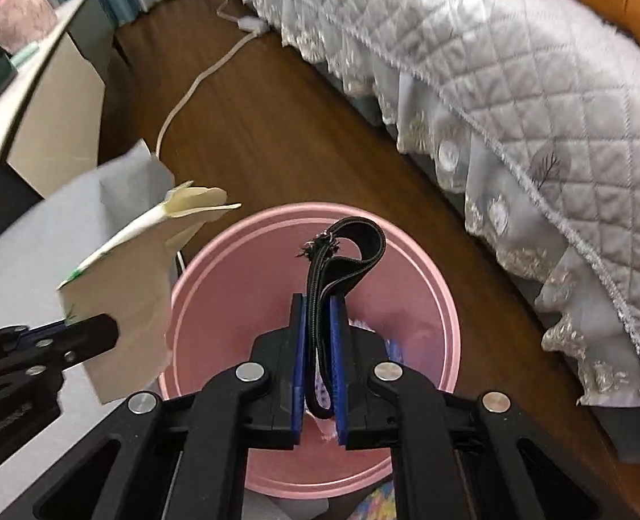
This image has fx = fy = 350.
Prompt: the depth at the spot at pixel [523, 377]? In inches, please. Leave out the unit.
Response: 17.6

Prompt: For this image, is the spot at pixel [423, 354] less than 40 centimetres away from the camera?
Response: Yes

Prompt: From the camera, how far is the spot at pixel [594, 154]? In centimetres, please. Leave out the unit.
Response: 19.5

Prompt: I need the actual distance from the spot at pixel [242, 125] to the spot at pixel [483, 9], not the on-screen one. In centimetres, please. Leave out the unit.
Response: 68.2

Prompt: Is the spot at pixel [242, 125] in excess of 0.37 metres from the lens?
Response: Yes

